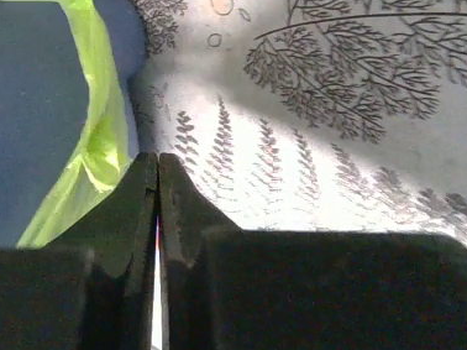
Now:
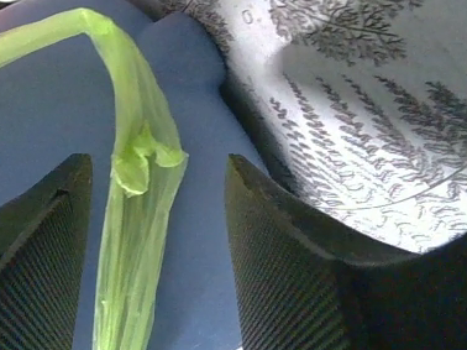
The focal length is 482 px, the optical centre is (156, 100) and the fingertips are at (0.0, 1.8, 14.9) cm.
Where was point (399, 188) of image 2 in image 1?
[280, 225]
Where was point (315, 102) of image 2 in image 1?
[240, 135]
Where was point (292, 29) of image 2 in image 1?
[266, 74]
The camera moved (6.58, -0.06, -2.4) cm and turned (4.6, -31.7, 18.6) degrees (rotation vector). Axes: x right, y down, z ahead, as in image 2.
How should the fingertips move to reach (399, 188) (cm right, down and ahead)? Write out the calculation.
Same point in image 1: (280, 225)
Lens distortion: small
Corrected for the turn = (280, 225) rotated by (-4.6, 31.7, -18.6) degrees = (730, 207)
Shift in x = 730 - 399 = 331 px
Pixels from centre = 730 - 156 = 574 px
Depth = (focal length * move right - pixels from centre * move ahead) / shift = (482 * 6.58 - 574 * (-2.4)) / 331 = (3171.56 - (-1377.6)) / 331 = 4549.16 / 331 = 13.7 cm
Right of the camera = (x - centre x) * depth / focal length = (399 - 156) * 13.7 / 482 = 6.9 cm
Down from the camera = (y - centre y) * depth / focal length = (188 - 100) * 13.7 / 482 = 2.5 cm
From the fingertips = (right, down, depth) - fingertips = (6.9, 2.5, 13.7) - (0.0, 1.8, 14.9) = (6.9, 0.7, -1.2) cm
Between the fingers? no
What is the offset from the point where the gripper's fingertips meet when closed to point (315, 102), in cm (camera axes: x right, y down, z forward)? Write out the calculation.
Same point in image 1: (240, 135)
Lens distortion: small
Corrected for the turn = (240, 135) rotated by (-4.6, 31.7, -18.6) degrees = (598, 100)
Shift in x = 598 - 315 = 283 px
Pixels from centre = 598 - 156 = 442 px
Depth = (focal length * move right - pixels from centre * move ahead) / shift = (482 * 6.58 - 442 * (-2.4)) / 283 = (3171.56 - (-1060.8)) / 283 = 4232.36 / 283 = 15.0 cm
Right of the camera = (x - centre x) * depth / focal length = (315 - 156) * 15.0 / 482 = 4.9 cm
Down from the camera = (y - centre y) * depth / focal length = (102 - 100) * 15.0 / 482 = 0.1 cm
From the fingertips = (right, down, depth) - fingertips = (4.9, 0.1, 15.0) - (0.0, 1.8, 14.9) = (4.9, -1.7, 0.1) cm
Between the fingers? maybe
